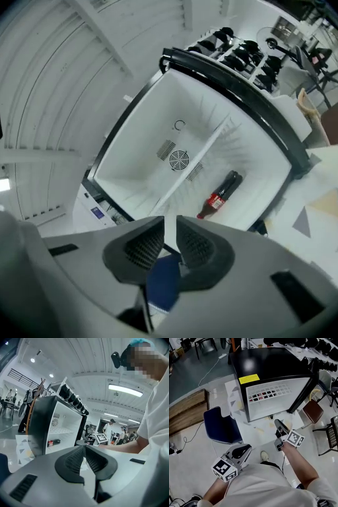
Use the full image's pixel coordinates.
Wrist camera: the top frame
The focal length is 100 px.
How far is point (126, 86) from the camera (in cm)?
146.5
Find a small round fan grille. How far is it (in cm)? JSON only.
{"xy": [179, 160], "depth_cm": 40.1}
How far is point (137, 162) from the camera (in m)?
0.384
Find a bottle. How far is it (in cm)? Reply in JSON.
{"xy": [220, 192], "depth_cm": 34.3}
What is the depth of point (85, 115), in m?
1.263
